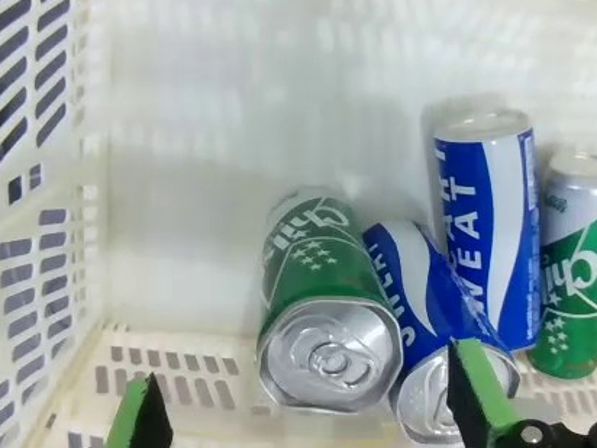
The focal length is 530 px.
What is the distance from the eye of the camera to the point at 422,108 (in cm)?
28.8

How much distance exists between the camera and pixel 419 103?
0.287 m

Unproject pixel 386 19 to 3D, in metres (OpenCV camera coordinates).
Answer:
(0.048, -0.111, 0.269)

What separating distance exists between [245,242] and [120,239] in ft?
0.239

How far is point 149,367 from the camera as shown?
0.952ft

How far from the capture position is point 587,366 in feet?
1.022

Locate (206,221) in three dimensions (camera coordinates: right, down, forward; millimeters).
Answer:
(-52, -2, 295)

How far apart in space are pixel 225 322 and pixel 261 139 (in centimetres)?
11.4

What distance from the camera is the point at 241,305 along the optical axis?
12.38 inches

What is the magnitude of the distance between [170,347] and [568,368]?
26.0 centimetres

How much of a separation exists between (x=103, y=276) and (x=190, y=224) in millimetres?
63

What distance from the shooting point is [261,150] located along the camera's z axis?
0.286 metres

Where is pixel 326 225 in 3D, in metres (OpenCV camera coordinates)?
(0.014, 0.001, 0.257)

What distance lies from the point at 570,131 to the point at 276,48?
0.191 metres

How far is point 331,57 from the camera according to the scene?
27.3cm

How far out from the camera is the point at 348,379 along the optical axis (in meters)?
0.209

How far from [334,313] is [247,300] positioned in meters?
0.122

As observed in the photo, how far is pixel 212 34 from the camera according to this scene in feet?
0.860
